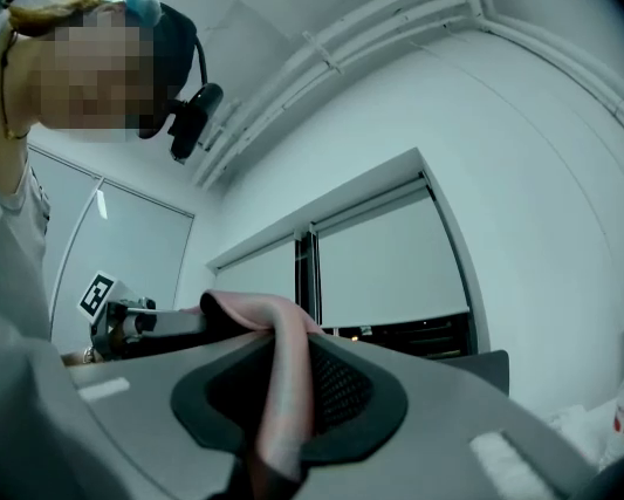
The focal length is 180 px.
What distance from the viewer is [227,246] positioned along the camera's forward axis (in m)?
1.498

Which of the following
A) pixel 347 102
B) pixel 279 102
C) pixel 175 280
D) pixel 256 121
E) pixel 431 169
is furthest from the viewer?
pixel 175 280

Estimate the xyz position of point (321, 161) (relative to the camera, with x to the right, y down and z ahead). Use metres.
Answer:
(0.064, -0.547, 1.020)

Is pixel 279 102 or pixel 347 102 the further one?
pixel 279 102

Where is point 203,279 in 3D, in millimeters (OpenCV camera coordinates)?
(-1184, 325, 1709)

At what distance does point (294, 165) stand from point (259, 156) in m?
0.847

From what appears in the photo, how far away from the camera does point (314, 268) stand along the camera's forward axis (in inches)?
41.40

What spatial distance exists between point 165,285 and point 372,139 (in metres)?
2.094

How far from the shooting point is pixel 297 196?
104.9 cm

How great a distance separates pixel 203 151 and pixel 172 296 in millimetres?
1705

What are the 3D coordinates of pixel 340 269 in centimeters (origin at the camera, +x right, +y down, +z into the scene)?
(15.2, 10.7, 94.4)

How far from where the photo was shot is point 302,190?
104.2 centimetres

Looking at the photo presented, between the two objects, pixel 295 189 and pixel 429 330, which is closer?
pixel 429 330

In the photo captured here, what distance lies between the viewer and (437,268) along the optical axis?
654 millimetres

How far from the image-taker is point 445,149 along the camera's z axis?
21.97 inches

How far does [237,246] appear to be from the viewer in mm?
1398

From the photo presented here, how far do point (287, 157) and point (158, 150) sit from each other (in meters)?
1.854

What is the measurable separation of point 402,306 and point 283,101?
1.645 meters

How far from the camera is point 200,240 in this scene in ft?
5.932

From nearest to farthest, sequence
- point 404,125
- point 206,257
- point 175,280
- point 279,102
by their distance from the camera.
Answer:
1. point 404,125
2. point 279,102
3. point 175,280
4. point 206,257

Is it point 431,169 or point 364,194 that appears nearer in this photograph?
point 431,169

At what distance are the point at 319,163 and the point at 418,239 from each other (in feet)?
2.341

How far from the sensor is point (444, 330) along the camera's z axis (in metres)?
0.598
